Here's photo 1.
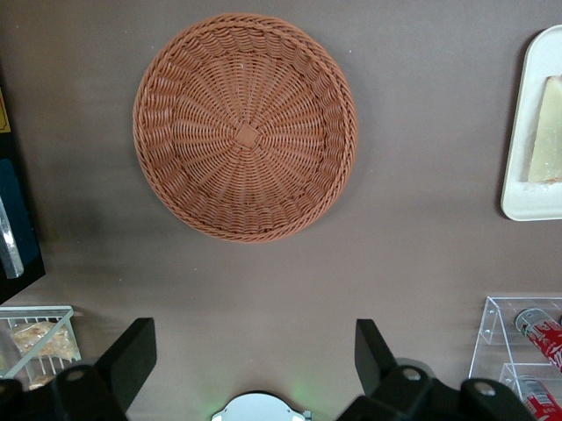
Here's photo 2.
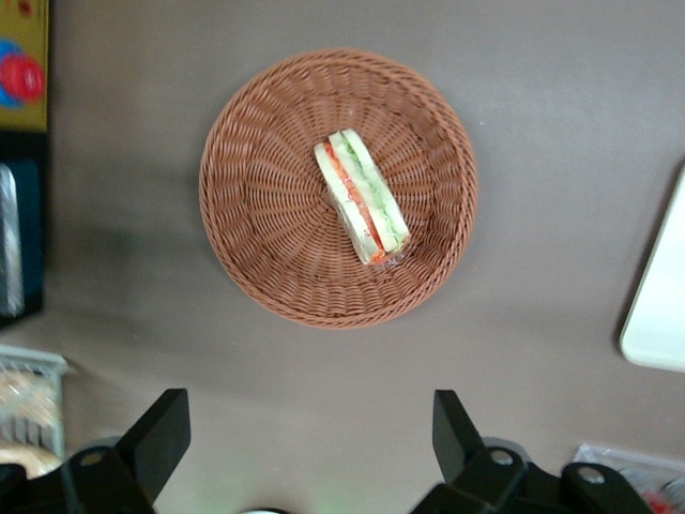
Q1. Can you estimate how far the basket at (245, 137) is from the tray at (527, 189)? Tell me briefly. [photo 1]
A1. Best guess: 42.4 cm.

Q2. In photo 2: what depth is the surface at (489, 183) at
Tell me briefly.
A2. Looks like 47.4 cm.

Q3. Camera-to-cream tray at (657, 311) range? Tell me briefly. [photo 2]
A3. The camera is 50.1 cm from the cream tray at (657, 311).

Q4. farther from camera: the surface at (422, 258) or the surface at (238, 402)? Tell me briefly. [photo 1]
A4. That's the surface at (238, 402).

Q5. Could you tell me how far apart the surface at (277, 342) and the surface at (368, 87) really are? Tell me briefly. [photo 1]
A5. roughly 45.6 cm

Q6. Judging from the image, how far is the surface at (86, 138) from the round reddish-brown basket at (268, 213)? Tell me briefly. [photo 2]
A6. Around 23.2 cm, point to point.

